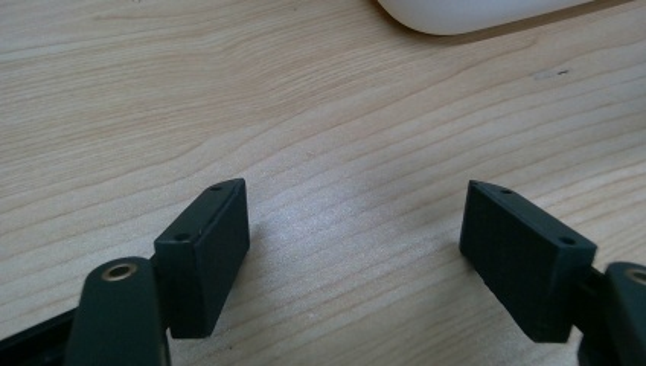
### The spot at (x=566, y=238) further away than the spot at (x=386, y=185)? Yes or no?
no

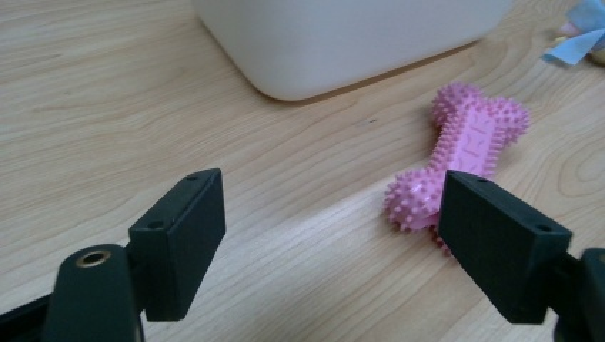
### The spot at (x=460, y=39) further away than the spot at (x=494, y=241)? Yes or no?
yes

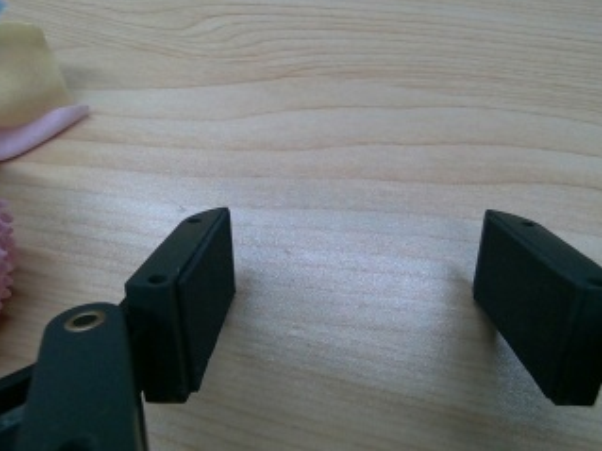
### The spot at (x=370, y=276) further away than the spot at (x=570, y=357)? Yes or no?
yes

